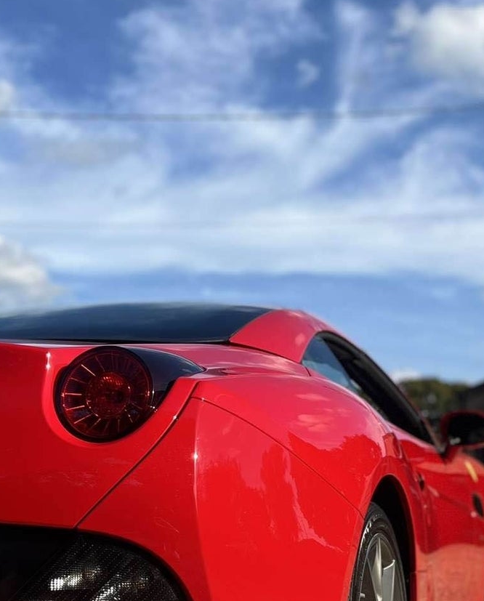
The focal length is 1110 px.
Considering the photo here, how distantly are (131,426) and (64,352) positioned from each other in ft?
0.73

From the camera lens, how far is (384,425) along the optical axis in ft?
10.3

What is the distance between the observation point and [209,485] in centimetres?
212

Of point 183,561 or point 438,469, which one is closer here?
point 183,561

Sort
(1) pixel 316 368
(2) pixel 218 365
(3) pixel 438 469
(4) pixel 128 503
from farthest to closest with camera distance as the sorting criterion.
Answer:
(3) pixel 438 469 > (1) pixel 316 368 > (2) pixel 218 365 > (4) pixel 128 503

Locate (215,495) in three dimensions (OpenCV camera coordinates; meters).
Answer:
(-0.05, 0.38, 2.12)

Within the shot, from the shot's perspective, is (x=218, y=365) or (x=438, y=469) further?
(x=438, y=469)

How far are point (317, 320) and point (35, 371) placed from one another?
1285 millimetres

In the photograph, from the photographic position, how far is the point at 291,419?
241 cm

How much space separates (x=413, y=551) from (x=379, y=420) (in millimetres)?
388

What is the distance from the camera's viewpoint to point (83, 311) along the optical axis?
341cm

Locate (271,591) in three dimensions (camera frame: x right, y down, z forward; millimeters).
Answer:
(59, 588, 2210)

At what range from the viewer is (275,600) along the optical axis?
7.28 feet

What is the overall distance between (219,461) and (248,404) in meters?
0.19

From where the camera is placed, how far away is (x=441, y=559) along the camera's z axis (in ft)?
11.9

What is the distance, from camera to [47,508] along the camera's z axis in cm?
206

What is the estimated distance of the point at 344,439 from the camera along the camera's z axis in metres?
2.62

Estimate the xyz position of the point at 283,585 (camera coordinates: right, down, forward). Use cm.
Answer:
(8, 58, 224)

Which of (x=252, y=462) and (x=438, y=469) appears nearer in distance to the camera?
(x=252, y=462)

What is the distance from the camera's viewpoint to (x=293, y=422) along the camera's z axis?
2416 mm

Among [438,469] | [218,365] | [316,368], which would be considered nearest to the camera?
[218,365]

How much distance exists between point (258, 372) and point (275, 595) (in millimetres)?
517

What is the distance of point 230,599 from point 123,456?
0.35 meters
